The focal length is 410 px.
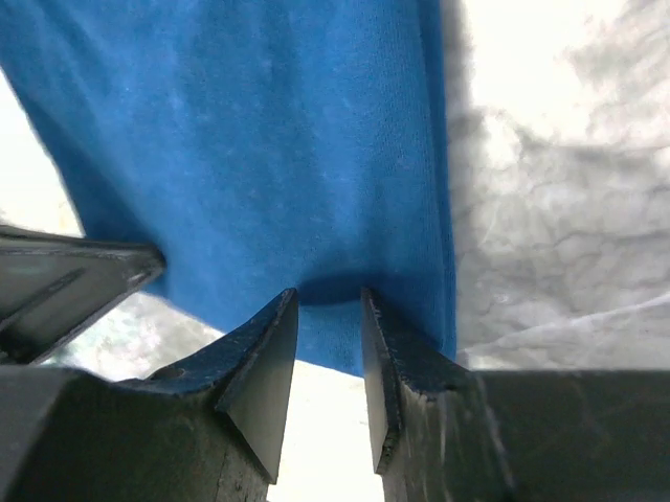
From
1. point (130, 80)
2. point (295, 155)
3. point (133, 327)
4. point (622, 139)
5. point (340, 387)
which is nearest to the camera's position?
point (622, 139)

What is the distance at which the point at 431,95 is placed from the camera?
101 millimetres

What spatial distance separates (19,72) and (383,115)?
192 millimetres

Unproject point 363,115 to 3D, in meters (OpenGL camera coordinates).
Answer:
(0.005, 0.036, -0.110)

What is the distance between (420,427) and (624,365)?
9.0cm

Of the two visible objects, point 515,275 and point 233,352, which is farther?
point 515,275

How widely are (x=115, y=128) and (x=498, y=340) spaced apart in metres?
0.173

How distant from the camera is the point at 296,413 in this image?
23.3cm

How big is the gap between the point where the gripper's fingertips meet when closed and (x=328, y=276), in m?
0.008

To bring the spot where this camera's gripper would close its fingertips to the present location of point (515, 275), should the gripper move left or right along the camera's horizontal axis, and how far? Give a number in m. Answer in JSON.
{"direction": "right", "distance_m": 0.054}

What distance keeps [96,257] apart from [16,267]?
32mm

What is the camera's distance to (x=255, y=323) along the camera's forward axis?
0.109 meters

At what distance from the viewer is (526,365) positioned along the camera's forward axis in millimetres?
128

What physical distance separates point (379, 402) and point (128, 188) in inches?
6.57

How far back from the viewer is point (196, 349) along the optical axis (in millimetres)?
273

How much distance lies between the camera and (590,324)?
109mm

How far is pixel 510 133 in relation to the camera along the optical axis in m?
0.099

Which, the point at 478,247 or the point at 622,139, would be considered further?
the point at 478,247

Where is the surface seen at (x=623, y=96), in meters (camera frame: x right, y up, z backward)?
(0.057, 0.031, -0.083)

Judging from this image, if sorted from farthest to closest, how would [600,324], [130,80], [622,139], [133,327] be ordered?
1. [133,327]
2. [130,80]
3. [600,324]
4. [622,139]

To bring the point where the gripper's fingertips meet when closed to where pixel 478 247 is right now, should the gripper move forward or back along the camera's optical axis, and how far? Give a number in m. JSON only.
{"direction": "back", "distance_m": 0.031}

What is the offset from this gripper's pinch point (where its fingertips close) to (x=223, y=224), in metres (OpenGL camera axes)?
(-0.043, 0.028, -0.017)

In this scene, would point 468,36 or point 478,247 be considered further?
point 478,247

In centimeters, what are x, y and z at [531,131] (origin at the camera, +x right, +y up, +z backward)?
(4.4, 2.8, -9.6)

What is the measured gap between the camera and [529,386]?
33 millimetres

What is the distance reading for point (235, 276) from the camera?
0.179 metres

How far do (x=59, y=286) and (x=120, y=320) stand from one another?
0.527ft
